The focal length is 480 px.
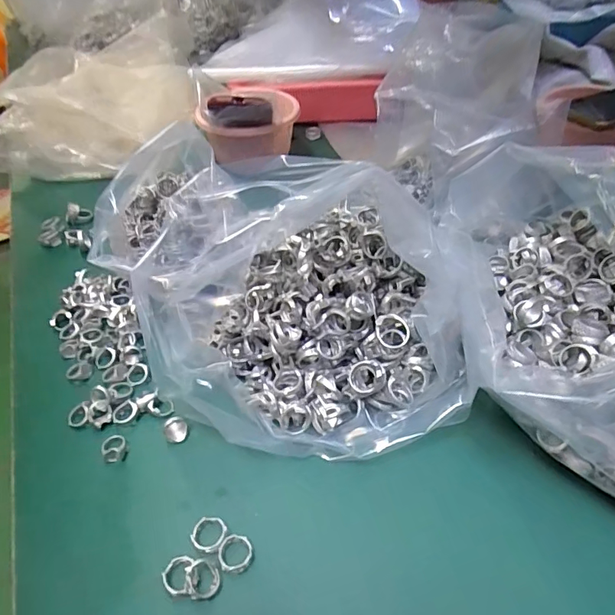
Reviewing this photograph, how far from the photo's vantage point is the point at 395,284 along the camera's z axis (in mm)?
426

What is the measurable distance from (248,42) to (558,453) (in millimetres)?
789

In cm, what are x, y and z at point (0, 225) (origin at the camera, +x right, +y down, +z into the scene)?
(-114.3, -30.6, 177.8)

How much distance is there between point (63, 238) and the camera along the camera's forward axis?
2.032ft

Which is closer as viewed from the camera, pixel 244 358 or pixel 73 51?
pixel 244 358

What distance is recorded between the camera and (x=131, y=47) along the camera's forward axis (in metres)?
0.907

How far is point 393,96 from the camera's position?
566 mm

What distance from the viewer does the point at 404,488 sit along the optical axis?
383mm

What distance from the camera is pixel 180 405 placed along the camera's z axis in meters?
0.385

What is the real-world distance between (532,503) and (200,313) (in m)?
0.331

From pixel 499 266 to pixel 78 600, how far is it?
0.436 meters

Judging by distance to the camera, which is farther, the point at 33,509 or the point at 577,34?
the point at 577,34

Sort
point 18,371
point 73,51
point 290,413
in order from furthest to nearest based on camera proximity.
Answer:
point 73,51 → point 18,371 → point 290,413

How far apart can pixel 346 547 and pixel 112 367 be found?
267mm

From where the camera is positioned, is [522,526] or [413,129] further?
[413,129]

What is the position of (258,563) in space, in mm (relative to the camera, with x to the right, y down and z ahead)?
(-35, 186, 348)

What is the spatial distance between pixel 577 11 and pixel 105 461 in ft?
2.747

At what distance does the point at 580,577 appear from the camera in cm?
33.6

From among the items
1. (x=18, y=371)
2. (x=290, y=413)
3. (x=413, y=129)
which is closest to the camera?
(x=290, y=413)

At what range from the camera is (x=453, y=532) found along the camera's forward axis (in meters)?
0.365

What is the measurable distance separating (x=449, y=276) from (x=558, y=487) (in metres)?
0.187

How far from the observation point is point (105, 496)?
1.235ft

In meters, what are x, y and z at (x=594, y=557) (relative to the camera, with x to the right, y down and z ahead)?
(0.205, 0.178, 0.341)
